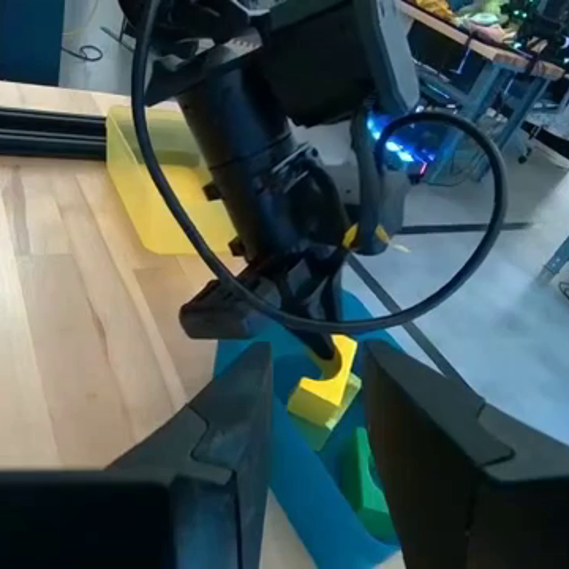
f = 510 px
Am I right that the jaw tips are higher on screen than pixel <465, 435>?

Yes.

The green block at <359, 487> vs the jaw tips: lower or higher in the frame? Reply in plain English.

In the frame, the green block at <359, 487> appears lower than the jaw tips.

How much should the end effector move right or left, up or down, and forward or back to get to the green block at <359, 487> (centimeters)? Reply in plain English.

Move 5.2 cm right, 18.4 cm down and 16.6 cm forward.

